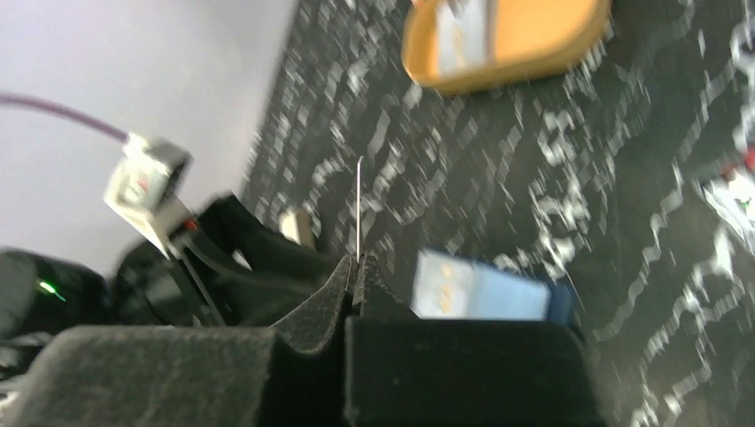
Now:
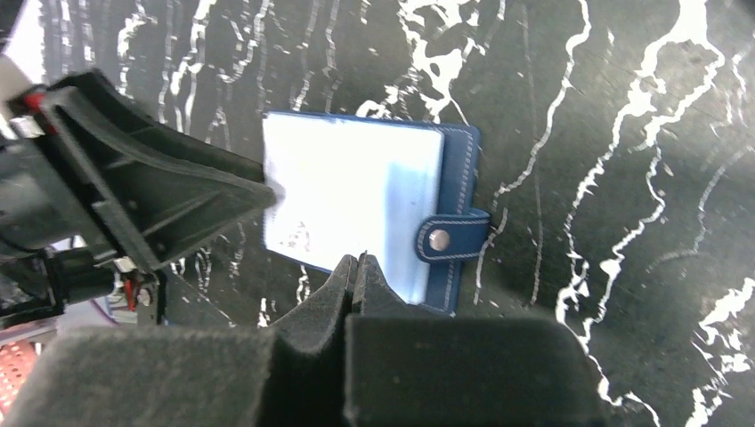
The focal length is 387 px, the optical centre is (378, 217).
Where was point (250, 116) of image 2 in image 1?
[414, 246]
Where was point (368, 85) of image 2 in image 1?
[504, 244]
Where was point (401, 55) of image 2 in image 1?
[531, 233]
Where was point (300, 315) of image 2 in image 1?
on the gripper
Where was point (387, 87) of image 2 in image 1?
[518, 249]
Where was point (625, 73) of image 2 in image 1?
[678, 275]
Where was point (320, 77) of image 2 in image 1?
[470, 234]
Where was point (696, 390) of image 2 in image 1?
out of view
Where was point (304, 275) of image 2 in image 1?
hidden
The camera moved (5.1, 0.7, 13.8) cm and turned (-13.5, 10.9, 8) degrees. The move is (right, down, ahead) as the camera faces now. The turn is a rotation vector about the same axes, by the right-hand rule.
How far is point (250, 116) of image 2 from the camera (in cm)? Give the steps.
Same point in image 1: (414, 246)
Lens distortion: small
With the camera's turn undone = (414, 246) rotated by (13.5, -10.9, -8) degrees = (337, 154)
Shift in x = 337 - 250 = 87 px
Pixels from centre = 337 - 378 = -41 px
Depth = (focal length * move right - pixels from centre * move ahead) / shift = (387 * 5.1 - (-41) * 13.8) / 87 = (1973.7 - (-565.8)) / 87 = 2539.5 / 87 = 29.2 cm
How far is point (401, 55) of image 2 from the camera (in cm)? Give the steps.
Same point in image 1: (531, 233)
Lens distortion: small
With the camera's turn undone = (531, 233) rotated by (13.5, -10.9, -8) degrees = (448, 127)
Shift in y = 127 - 55 = 72 px
Pixels from centre = 127 - 217 = -90 px
Depth = (focal length * move down - pixels from centre * move ahead) / shift = (387 * 0.7 - (-90) * 13.8) / 72 = (270.9 - (-1242)) / 72 = 1512.9 / 72 = 21.0 cm
